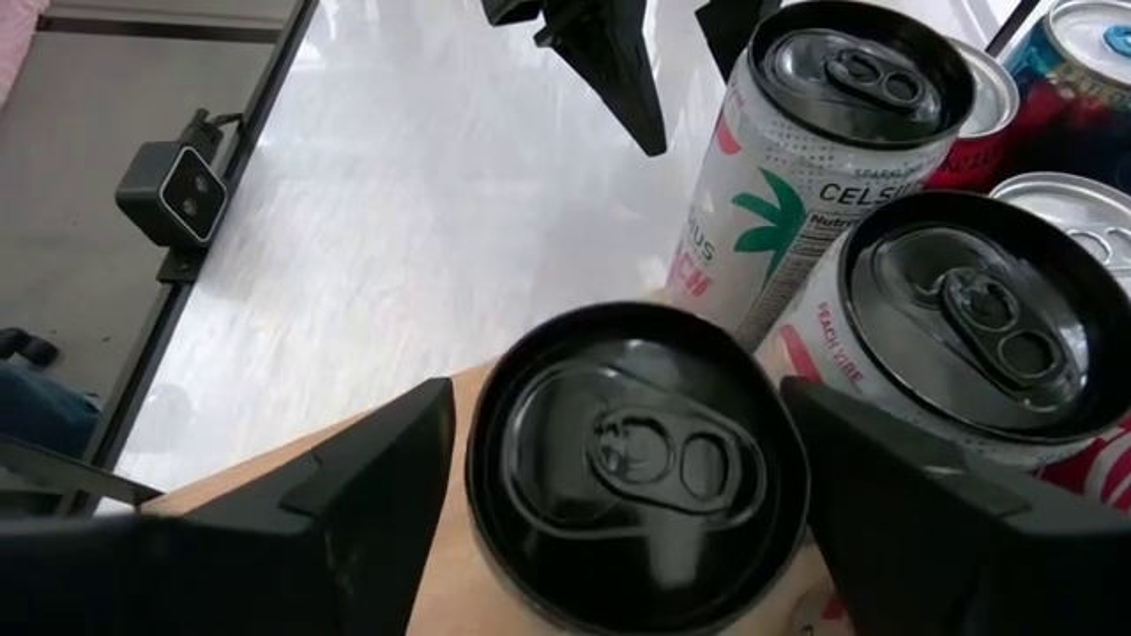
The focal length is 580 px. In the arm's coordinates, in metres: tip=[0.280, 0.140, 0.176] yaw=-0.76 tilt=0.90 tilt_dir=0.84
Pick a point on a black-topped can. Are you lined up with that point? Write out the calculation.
Black-topped can: at (631, 454)
Spot straight below the gripper: (616, 417)
Offset right in the picture ≈ 0.001 m
Offset up in the picture ≈ -0.011 m
Picture right, in the arm's axes = (cos(yaw), sin(yaw)) = (cos(-0.76), sin(-0.76)) = (0.725, -0.689)
Picture up, in the arm's axes = (-sin(yaw), cos(yaw)) = (0.689, 0.725)
Move = offset right × picture right + offset up × picture up = 0.001 × (0.725, -0.689) + (-0.011) × (0.689, 0.725) = (-0.007, -0.009) m
Goal = tip + move = (0.280, 0.140) + (-0.007, -0.009) = (0.273, 0.131) m
Length of the move = √((-0.007)² + (-0.009)²) = 0.011 m
Lined up (within 0.02 m)? 0.011 < 0.02, so yes
